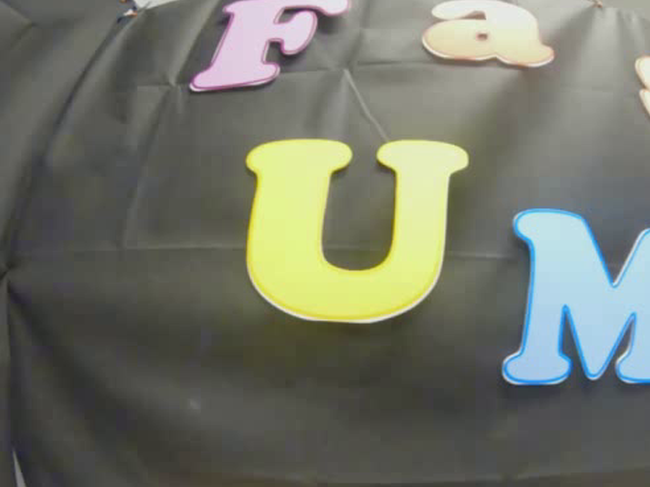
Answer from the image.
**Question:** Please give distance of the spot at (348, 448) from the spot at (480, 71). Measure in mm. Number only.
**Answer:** 797

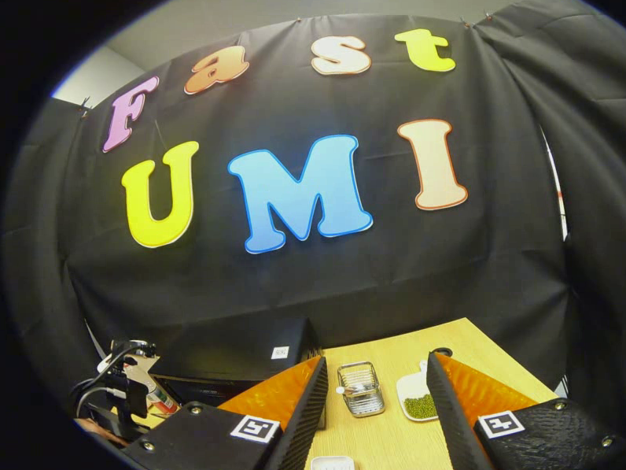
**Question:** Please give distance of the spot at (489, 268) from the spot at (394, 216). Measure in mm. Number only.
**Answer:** 343

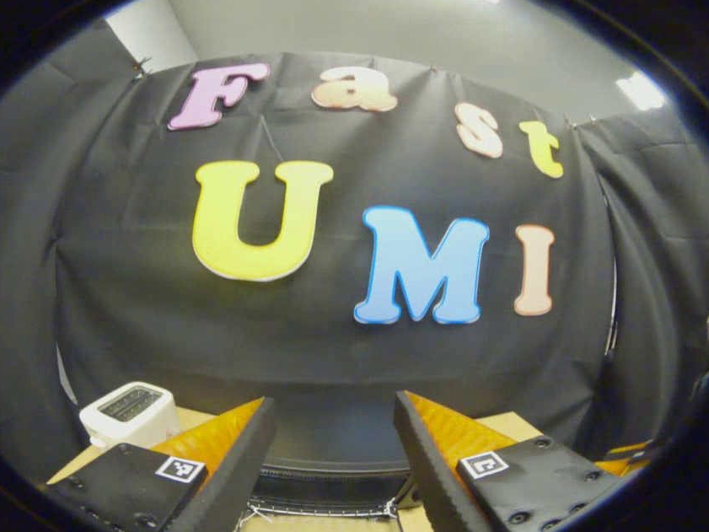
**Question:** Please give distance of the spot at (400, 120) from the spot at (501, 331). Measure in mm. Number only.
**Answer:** 754

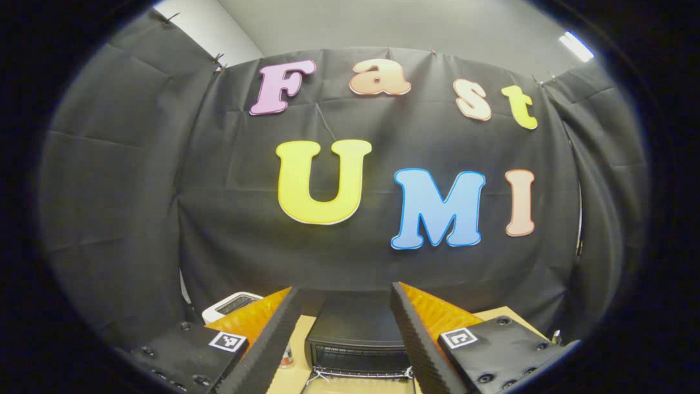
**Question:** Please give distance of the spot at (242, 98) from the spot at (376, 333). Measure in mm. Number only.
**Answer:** 1145

